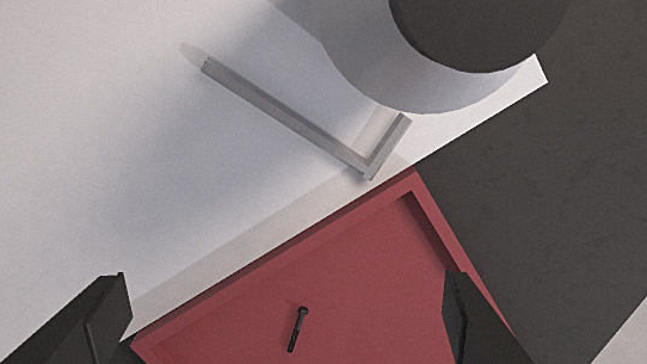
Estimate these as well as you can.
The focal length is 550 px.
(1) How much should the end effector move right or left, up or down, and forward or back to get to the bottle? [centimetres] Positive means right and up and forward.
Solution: [+2.7, +5.0, +1.0]
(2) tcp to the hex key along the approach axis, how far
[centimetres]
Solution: 14.6
